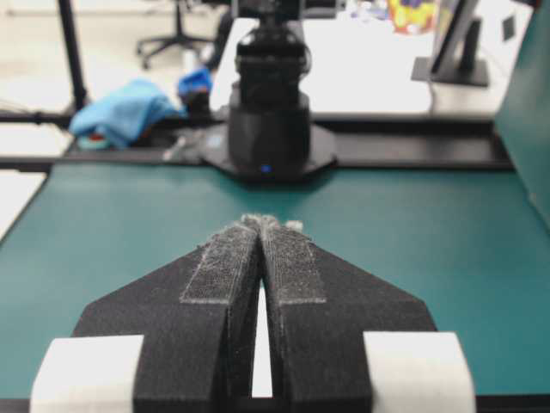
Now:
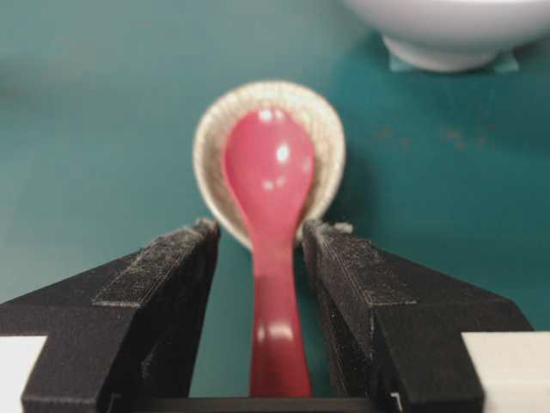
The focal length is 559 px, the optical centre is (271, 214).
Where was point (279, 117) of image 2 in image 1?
out of view
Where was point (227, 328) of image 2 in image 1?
out of view
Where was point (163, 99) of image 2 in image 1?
out of view
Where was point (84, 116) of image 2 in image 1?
out of view
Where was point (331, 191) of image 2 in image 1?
out of view
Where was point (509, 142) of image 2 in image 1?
out of view
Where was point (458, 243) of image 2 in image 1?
out of view
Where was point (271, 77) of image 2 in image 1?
out of view
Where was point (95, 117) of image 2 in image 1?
out of view
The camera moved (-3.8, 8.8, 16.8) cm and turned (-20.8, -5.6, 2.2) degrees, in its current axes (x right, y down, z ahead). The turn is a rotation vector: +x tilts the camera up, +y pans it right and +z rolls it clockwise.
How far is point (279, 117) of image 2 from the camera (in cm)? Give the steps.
Match in image 1: out of view, so can't triangulate
Estimated depth ≈ 23.7 cm
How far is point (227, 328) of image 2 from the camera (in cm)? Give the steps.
Match in image 1: out of view, so can't triangulate
Estimated depth ≈ 21.3 cm
